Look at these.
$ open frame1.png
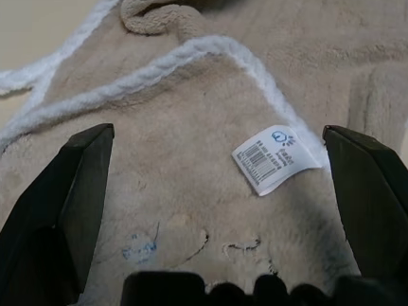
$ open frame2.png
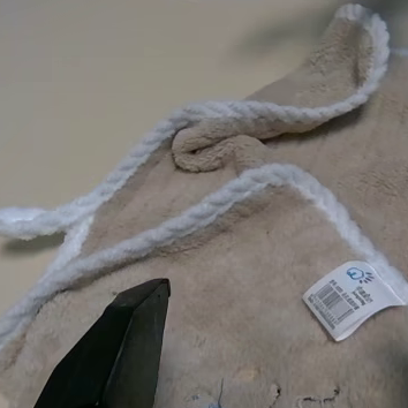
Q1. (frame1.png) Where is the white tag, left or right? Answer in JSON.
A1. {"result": "right"}

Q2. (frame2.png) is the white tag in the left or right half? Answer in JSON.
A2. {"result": "right"}

